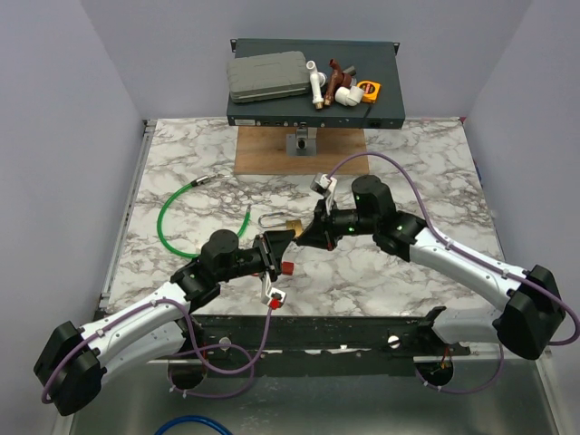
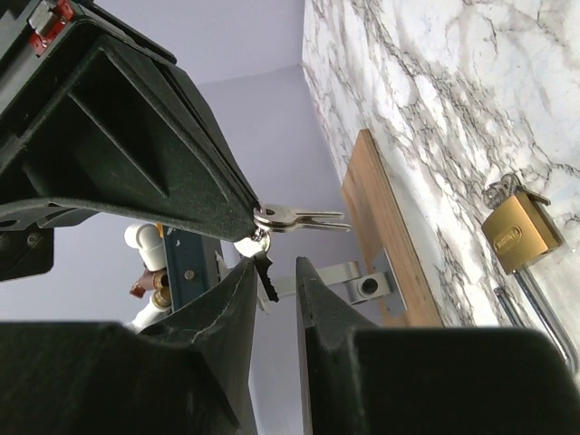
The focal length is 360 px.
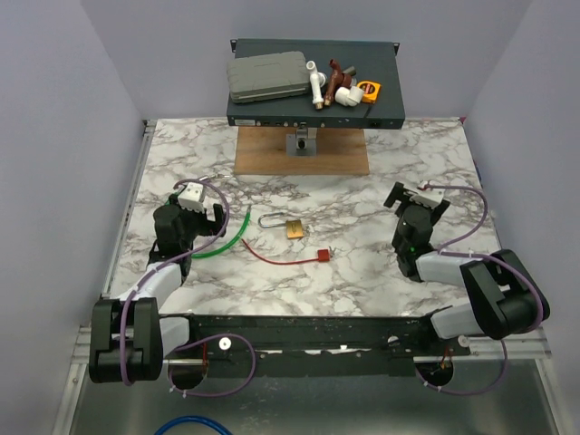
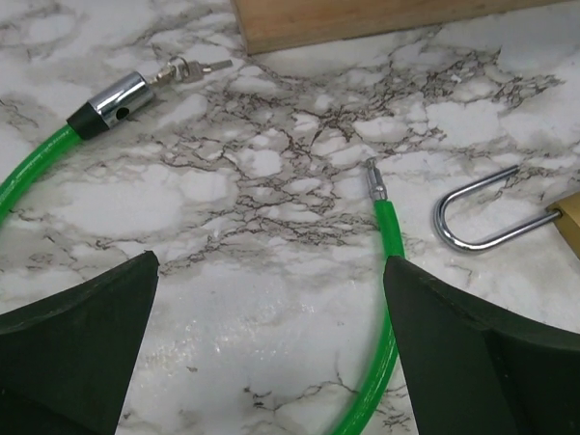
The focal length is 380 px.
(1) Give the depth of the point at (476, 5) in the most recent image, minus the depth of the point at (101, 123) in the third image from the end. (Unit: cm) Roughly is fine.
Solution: 20 cm
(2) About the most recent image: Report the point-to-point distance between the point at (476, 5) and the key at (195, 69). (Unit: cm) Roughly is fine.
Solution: 24 cm
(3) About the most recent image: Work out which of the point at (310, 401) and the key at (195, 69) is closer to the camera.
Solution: the point at (310, 401)
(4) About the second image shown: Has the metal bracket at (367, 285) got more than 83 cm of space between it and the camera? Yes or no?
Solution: no
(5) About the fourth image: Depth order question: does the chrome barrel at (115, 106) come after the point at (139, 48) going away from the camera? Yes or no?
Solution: no
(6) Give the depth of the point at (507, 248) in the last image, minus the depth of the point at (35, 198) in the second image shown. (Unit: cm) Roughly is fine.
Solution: 12 cm
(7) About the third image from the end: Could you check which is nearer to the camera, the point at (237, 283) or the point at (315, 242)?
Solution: the point at (237, 283)
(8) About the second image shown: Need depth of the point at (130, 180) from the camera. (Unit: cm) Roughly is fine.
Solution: 13 cm
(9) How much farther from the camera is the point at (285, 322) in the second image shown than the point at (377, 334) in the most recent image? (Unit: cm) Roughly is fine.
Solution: 46 cm
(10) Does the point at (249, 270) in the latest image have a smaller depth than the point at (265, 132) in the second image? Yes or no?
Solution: yes
